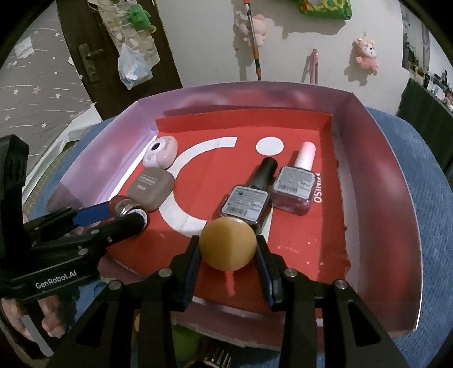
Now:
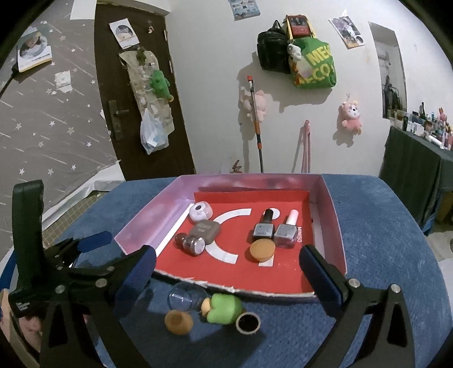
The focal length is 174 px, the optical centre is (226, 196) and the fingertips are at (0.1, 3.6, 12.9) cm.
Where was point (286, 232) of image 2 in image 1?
[296, 184]
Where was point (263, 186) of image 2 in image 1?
[260, 102]
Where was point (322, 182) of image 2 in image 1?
[356, 101]
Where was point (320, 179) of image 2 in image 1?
[350, 97]
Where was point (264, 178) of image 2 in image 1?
[261, 90]
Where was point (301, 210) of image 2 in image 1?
[319, 144]
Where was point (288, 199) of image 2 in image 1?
[297, 126]
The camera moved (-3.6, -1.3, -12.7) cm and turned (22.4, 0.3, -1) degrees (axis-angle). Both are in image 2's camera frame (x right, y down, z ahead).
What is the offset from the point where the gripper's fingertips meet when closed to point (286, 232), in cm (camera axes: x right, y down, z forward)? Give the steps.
Same point in image 1: (296, 184)
Lens distortion: too large to triangulate
Depth ≈ 25.3 cm
Right of the camera ≈ 9.2 cm
Down from the camera ≈ 5.5 cm
Offset = (right, down, depth) - fingertips = (9.2, 5.5, 25.3) - (0.1, 3.6, 12.9) = (9.1, 1.9, 12.4) cm
Would closing now pinch that exact spot? no
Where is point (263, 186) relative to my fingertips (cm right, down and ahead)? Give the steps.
Same point in image 1: (260, 102)
Lens distortion: too large to triangulate
Depth ≈ 34.9 cm
Right of the camera ≈ 7.5 cm
Down from the camera ≈ -2.2 cm
Offset = (right, down, depth) - fingertips = (7.5, -2.2, 34.9) - (0.1, 3.6, 12.9) = (7.4, -5.8, 22.0) cm
Would closing now pinch that exact spot? no
